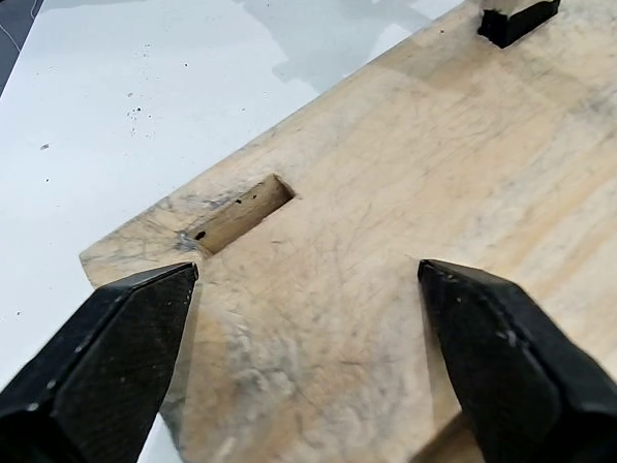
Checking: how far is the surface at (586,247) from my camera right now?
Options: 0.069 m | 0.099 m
0.099 m
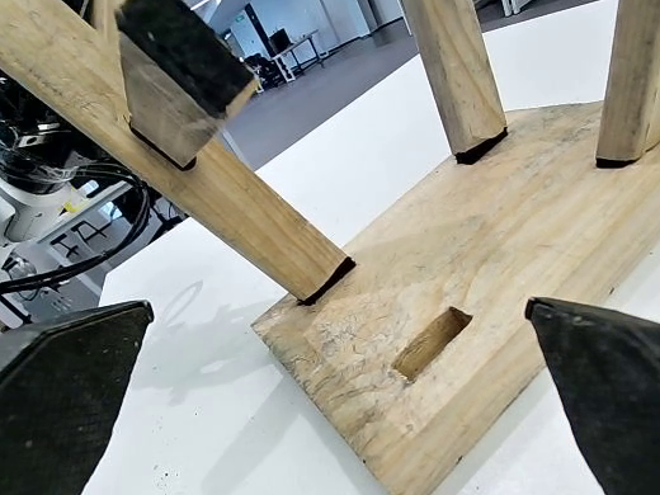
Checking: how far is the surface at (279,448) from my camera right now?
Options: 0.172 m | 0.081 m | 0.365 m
0.172 m
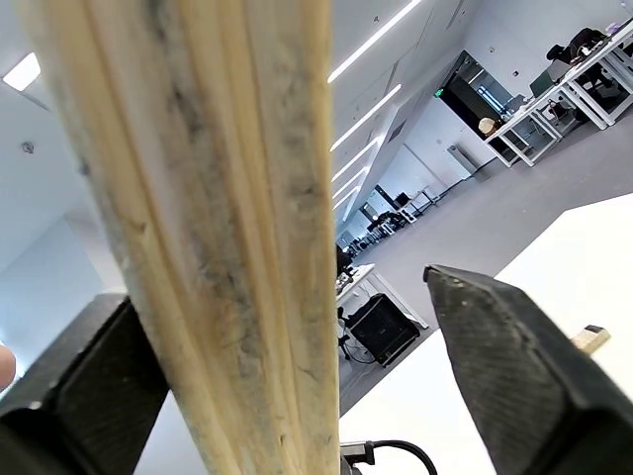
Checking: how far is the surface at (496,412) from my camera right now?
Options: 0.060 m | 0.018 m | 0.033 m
0.060 m
